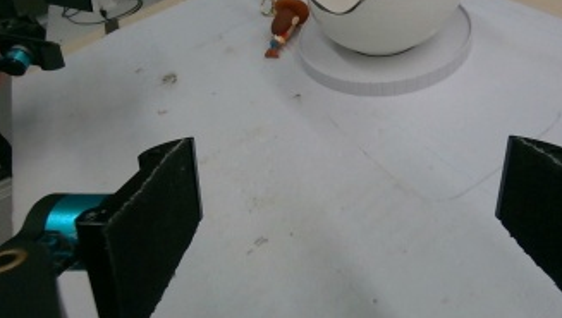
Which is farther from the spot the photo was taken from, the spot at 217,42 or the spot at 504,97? spot at 217,42
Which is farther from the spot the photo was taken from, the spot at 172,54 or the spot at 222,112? spot at 172,54
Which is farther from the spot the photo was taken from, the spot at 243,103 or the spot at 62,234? spot at 243,103
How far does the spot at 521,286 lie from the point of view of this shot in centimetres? 19.4
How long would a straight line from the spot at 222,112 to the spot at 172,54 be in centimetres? 14.6
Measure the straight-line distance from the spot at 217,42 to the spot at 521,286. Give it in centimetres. 38.0
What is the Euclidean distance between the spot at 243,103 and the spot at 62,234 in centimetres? 28.8
